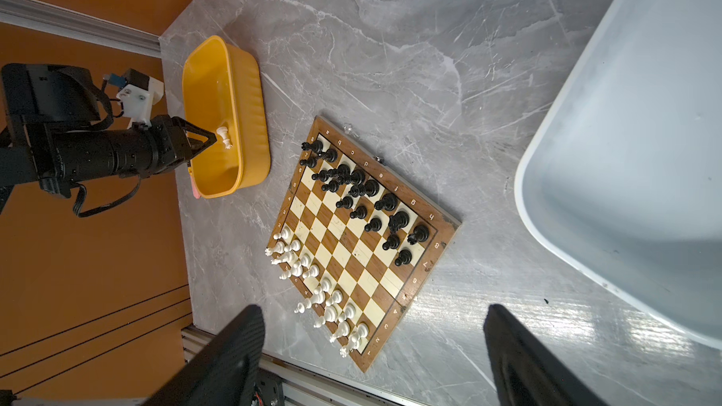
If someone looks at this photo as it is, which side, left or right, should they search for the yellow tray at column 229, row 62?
Left

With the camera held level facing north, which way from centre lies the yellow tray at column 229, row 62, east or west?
West

